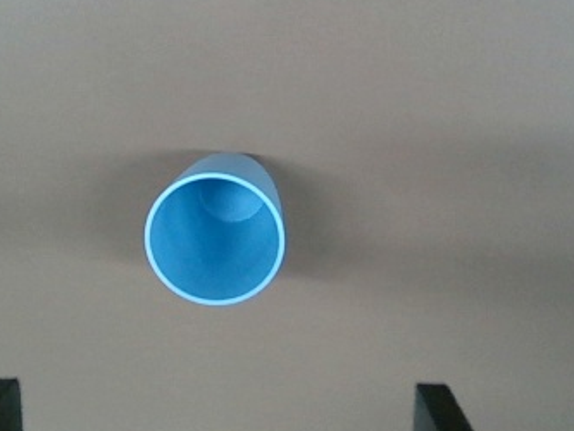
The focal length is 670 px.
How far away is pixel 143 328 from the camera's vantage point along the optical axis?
1.684 ft

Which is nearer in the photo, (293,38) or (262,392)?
(293,38)

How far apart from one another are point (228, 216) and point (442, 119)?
16.4cm

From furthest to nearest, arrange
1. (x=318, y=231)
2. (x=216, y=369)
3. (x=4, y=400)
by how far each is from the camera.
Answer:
(x=216, y=369) → (x=318, y=231) → (x=4, y=400)

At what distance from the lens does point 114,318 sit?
51.1cm

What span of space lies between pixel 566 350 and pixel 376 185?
19.3 centimetres

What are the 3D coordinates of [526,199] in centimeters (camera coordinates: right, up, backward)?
(16.9, 1.2, -47.5)

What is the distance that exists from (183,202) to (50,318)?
15.4 cm

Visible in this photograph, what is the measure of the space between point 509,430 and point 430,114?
257mm

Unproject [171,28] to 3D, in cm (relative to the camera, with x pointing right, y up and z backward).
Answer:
(-7.8, 12.7, -44.2)

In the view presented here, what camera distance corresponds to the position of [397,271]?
0.49m

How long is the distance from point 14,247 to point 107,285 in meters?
0.07

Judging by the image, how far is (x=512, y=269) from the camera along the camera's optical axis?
0.49m

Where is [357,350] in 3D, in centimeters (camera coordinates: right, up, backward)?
(5.3, -10.1, -51.5)

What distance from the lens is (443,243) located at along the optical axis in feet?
1.60

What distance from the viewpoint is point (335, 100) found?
1.495 ft

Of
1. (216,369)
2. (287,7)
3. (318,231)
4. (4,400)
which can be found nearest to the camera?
(4,400)

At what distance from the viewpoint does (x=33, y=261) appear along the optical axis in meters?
0.50

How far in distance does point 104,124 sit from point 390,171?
20.4 centimetres

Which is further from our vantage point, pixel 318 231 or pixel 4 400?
pixel 318 231

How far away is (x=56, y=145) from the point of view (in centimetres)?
46.9

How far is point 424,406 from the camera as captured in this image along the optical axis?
0.463 ft

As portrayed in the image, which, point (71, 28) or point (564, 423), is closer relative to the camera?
point (71, 28)
